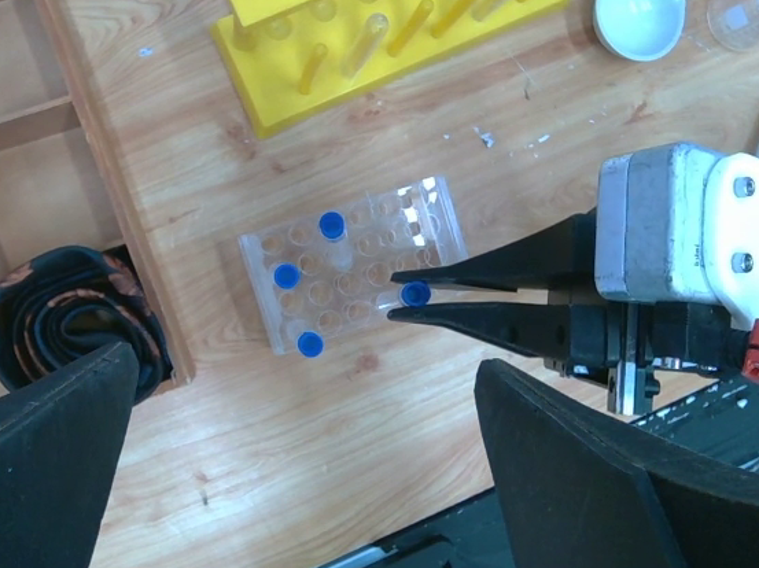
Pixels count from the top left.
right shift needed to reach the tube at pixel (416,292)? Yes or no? yes
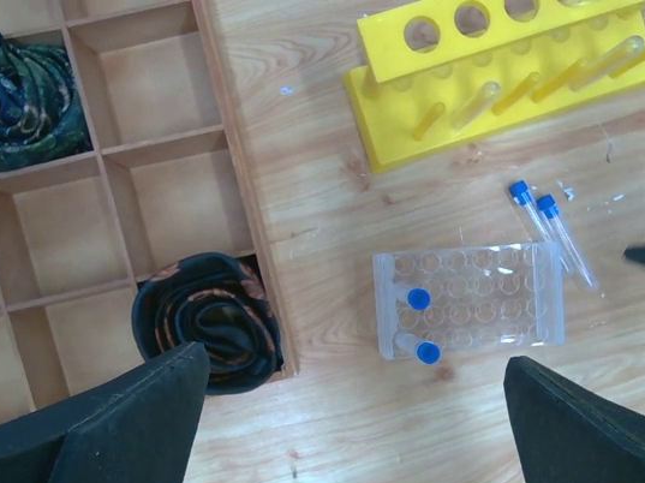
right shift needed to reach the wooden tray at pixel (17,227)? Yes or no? no
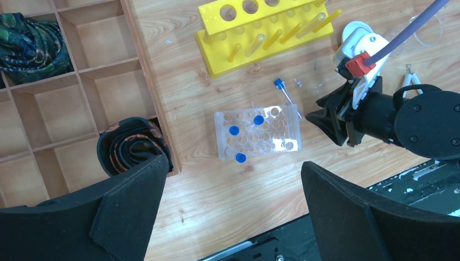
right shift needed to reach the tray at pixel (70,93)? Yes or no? no
